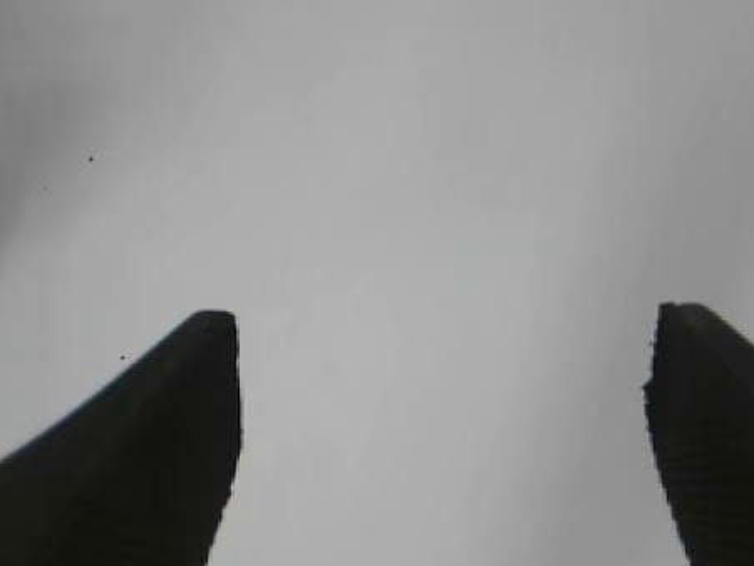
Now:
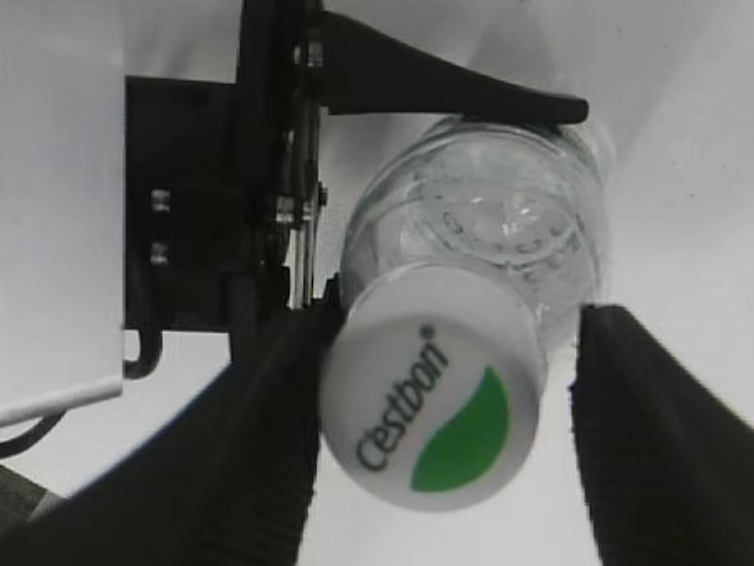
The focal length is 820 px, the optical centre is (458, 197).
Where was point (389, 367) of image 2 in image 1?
out of view
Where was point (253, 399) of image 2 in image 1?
on the gripper
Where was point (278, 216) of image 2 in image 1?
out of view
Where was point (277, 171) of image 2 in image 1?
out of view
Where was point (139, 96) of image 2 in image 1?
out of view
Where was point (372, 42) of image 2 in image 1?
out of view
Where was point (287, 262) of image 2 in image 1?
out of view
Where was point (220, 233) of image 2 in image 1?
out of view
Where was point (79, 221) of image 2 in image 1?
out of view
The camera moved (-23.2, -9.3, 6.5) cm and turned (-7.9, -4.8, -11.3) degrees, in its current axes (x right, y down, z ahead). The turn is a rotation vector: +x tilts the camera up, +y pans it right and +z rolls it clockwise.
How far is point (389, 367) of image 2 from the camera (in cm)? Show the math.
Same point in image 1: out of view, so can't triangulate
Depth by eye ≈ 11.3 cm
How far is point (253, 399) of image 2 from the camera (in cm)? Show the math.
Same point in image 1: it moves with the camera, so can't triangulate
Depth by eye ≈ 9.1 cm
